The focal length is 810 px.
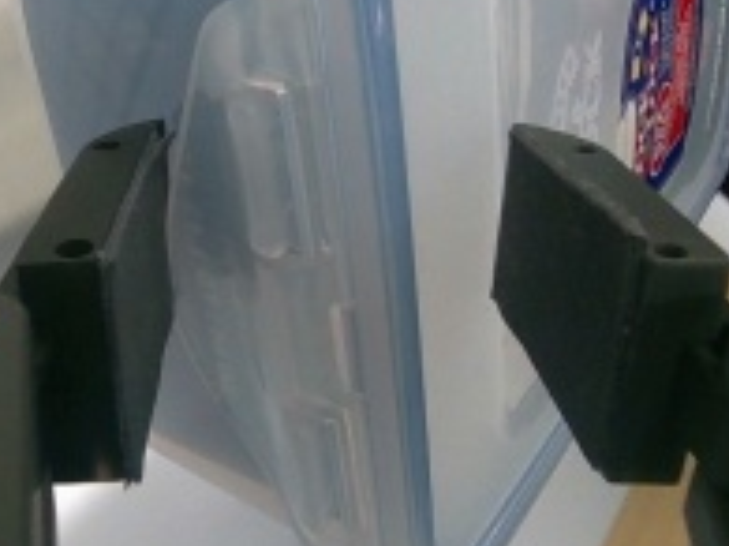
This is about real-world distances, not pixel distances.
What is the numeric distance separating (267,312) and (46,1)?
0.236 feet

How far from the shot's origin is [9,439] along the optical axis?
6.0 centimetres

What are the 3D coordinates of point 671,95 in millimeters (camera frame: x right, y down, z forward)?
(83, -49, 226)

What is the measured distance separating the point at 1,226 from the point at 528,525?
0.814 feet

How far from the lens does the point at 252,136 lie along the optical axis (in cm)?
11.1

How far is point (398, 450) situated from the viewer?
0.426 ft

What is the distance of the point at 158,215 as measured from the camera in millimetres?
102

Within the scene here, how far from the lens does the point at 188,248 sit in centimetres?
13.5

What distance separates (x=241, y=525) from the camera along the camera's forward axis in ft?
0.969

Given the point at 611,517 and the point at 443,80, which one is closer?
the point at 443,80

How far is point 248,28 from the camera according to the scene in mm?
103

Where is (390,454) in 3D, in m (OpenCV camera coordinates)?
(0.004, 0.028, 0.131)

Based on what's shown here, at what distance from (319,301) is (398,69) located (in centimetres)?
3.7

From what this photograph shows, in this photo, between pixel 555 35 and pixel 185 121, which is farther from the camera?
pixel 555 35

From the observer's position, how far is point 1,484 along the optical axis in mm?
56

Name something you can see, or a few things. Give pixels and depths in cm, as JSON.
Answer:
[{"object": "container", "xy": [536, 43], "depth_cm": 16.3}]

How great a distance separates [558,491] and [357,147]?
1.010 feet

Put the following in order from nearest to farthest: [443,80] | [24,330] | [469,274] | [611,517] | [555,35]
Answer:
1. [24,330]
2. [443,80]
3. [469,274]
4. [555,35]
5. [611,517]
